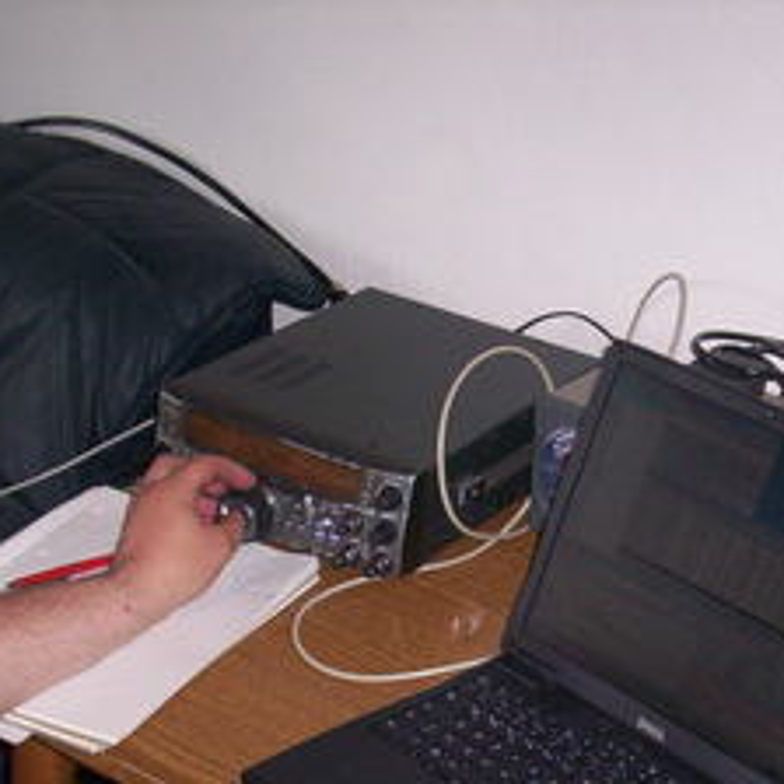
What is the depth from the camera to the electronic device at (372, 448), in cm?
181.8
